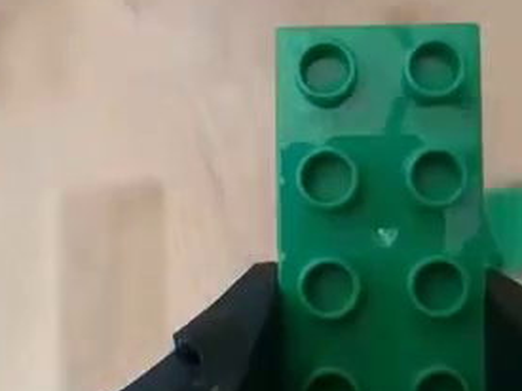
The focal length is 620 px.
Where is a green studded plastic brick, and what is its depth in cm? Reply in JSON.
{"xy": [378, 103], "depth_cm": 10.1}
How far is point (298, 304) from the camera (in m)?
0.100
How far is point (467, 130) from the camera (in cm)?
9.9
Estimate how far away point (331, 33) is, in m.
0.102
